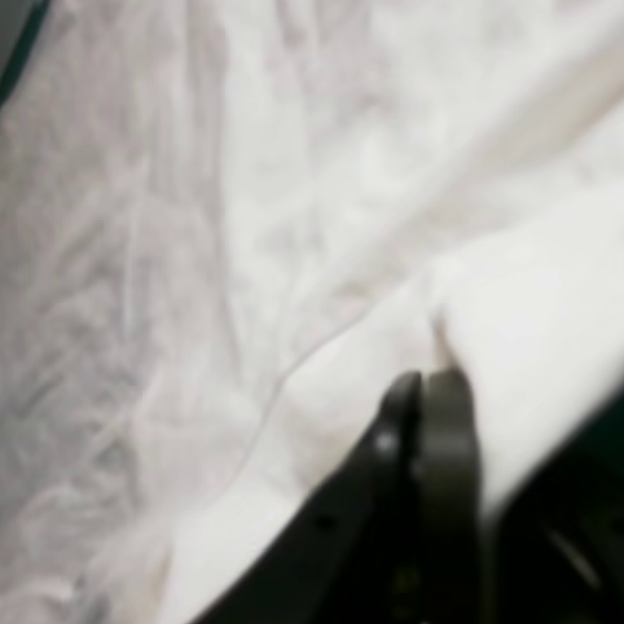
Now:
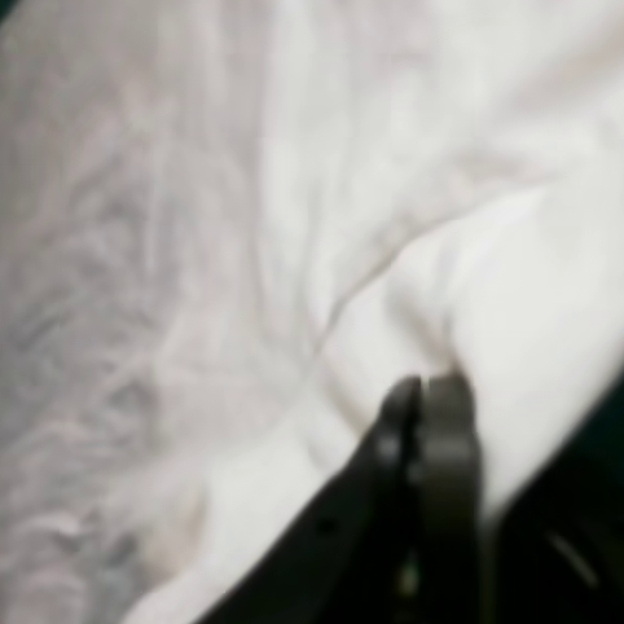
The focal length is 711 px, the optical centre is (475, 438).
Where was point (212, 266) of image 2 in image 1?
[185, 319]
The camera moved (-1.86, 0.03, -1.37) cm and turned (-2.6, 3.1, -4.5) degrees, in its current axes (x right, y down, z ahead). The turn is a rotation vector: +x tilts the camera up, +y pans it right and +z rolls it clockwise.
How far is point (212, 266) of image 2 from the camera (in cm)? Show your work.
Match in image 1: (185, 319)
Lens distortion: small
With the camera's turn undone = (185, 319) rotated by (2.6, -3.1, 4.5) degrees = (148, 258)
Parallax in x = 148 - 212 = -64 px
Pixels from centre = 148 - 475 = -327 px
Depth = (focal length * move right - pixels from centre * move ahead) / parallax = (711 * (-1.86) - (-327) * (-1.37)) / (-64) = (-1322.46 - 447.99) / (-64) = -1770.45 / (-64) = 27.7 cm
